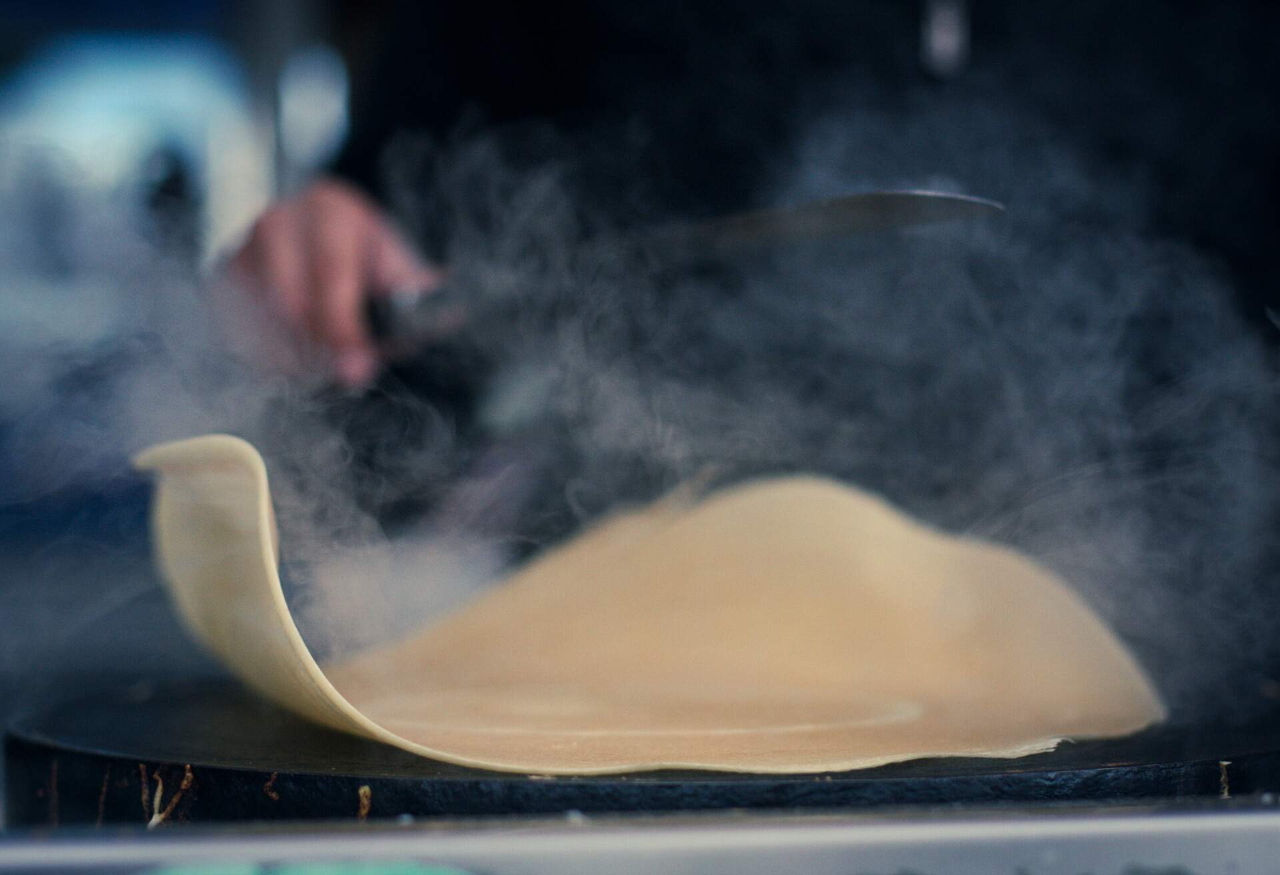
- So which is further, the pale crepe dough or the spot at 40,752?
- The pale crepe dough.
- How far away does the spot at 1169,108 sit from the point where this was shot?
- 72.6 cm.
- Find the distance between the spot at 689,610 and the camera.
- 57.4 cm.
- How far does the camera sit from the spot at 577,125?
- 77.8 cm.
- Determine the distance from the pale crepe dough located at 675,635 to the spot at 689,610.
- 1.4 cm.
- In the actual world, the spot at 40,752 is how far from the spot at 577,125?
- 40.8 cm.
